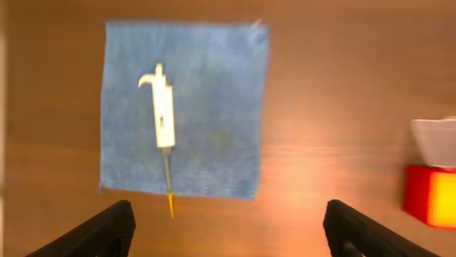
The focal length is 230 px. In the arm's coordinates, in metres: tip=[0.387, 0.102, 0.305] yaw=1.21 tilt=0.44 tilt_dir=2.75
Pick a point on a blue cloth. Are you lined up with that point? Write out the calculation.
Blue cloth: at (213, 107)
Spot straight below the gripper: (231, 144)
Offset right in the picture ≈ -0.033 m
Offset up in the picture ≈ 0.065 m
Picture right, in the arm's axes = (cos(yaw), sin(yaw)) = (cos(1.21), sin(1.21)) = (0.353, 0.936)
Picture up, in the arm's axes = (-sin(yaw), cos(yaw)) = (-0.936, 0.353)
Move = offset right × picture right + offset up × picture up = -0.033 × (0.353, 0.936) + 0.065 × (-0.936, 0.353) = (-0.072, -0.008) m
Goal = tip + move = (0.387, 0.102) + (-0.072, -0.008) = (0.315, 0.094) m
Distance to move = √((-0.072)² + (-0.008)²) = 0.072 m
Lined up (within 0.02 m)? 0.072 ≥ 0.02, so no
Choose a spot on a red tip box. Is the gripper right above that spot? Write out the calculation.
Red tip box: at (431, 194)
Spot straight below the gripper: (231, 144)
Offset right in the picture ≈ 0.296 m
Offset up in the picture ≈ -0.063 m
Picture right, in the arm's axes = (cos(yaw), sin(yaw)) = (cos(1.21), sin(1.21)) = (0.353, 0.936)
Picture up, in the arm's axes = (-sin(yaw), cos(yaw)) = (-0.936, 0.353)
Move = offset right × picture right + offset up × picture up = 0.296 × (0.353, 0.936) + (-0.063) × (-0.936, 0.353) = (0.163, 0.255) m
Goal = tip + move = (0.387, 0.102) + (0.163, 0.255) = (0.550, 0.357) m
Distance to move = √(0.163² + 0.255²) = 0.303 m
Lined up (within 0.02 m)? 0.303 ≥ 0.02, so no
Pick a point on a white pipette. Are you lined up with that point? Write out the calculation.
White pipette: at (163, 113)
Spot straight below the gripper: (231, 144)
Offset right in the picture ≈ -0.122 m
Offset up in the picture ≈ 0.053 m
Picture right, in the arm's axes = (cos(yaw), sin(yaw)) = (cos(1.21), sin(1.21)) = (0.353, 0.936)
Picture up, in the arm's axes = (-sin(yaw), cos(yaw)) = (-0.936, 0.353)
Move = offset right × picture right + offset up × picture up = -0.122 × (0.353, 0.936) + 0.053 × (-0.936, 0.353) = (-0.093, -0.095) m
Goal = tip + move = (0.387, 0.102) + (-0.093, -0.095) = (0.294, 0.007) m
Distance to move = √((-0.093)² + (-0.095)²) = 0.133 m
Lined up (within 0.02 m)? 0.133 ≥ 0.02, so no
